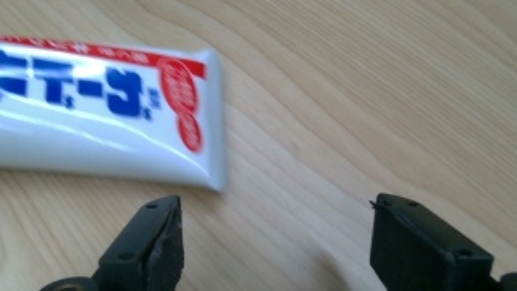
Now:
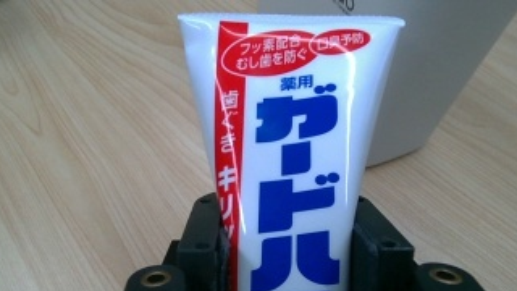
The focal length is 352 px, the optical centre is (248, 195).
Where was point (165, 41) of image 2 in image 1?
out of view
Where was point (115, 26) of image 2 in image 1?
out of view
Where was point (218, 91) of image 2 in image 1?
moved
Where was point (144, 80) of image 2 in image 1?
out of view
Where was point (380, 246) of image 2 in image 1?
on the gripper
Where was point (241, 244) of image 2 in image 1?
moved
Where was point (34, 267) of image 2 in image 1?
out of view
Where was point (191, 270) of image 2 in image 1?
on the gripper
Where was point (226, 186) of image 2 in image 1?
moved
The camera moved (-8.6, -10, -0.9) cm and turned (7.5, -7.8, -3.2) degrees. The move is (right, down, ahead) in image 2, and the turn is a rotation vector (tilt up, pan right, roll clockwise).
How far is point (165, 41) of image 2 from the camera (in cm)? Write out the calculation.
In image 1: out of view, so can't triangulate
Estimated depth ≈ 28.2 cm
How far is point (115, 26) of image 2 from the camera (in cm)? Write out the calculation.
In image 1: out of view, so can't triangulate
Estimated depth ≈ 29.2 cm
